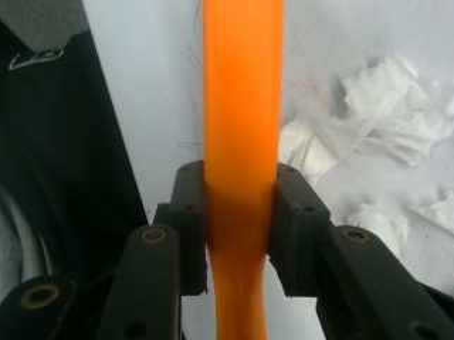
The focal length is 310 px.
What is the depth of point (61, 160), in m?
0.274
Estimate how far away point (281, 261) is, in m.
0.083
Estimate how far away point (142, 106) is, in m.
0.176
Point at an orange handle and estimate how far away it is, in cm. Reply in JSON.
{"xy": [243, 21], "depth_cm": 7.8}
